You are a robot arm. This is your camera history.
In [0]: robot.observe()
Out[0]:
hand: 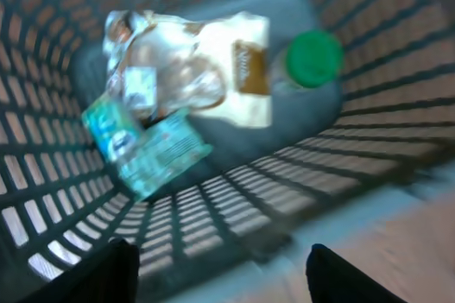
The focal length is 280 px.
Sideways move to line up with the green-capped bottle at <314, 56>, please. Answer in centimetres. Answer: That's 11.1 cm right.
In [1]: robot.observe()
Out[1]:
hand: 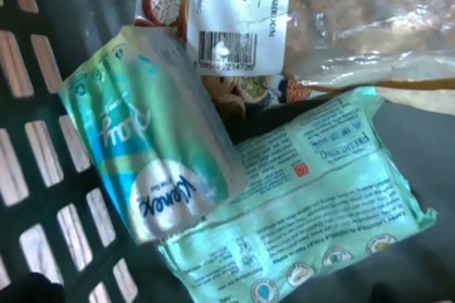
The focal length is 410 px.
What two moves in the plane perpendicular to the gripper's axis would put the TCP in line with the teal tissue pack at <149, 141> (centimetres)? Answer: 2.3 cm left and 1.0 cm up, then it's aligned.
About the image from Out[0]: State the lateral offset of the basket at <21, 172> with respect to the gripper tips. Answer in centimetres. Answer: My estimate is 14.3 cm left.
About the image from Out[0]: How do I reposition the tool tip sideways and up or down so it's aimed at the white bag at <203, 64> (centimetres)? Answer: I'd say 2.4 cm left and 1.9 cm up.
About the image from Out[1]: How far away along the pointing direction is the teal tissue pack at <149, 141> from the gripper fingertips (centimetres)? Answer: About 6.8 cm.
